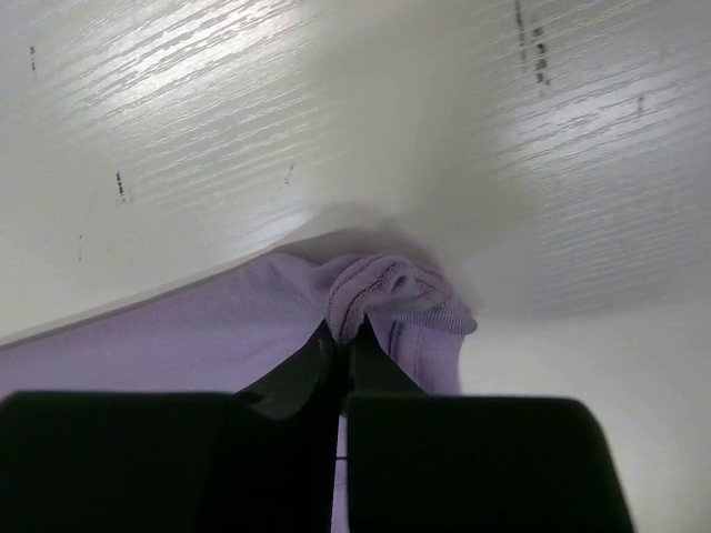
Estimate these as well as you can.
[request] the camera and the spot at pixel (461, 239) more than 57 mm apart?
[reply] Yep
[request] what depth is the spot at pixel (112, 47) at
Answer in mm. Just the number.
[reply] 102
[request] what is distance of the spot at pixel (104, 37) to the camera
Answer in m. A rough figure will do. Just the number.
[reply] 0.10
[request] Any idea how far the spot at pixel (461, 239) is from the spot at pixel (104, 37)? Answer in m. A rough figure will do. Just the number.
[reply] 0.11
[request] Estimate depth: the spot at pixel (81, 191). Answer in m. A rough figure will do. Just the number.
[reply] 0.13
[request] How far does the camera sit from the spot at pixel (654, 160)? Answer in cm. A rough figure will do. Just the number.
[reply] 11
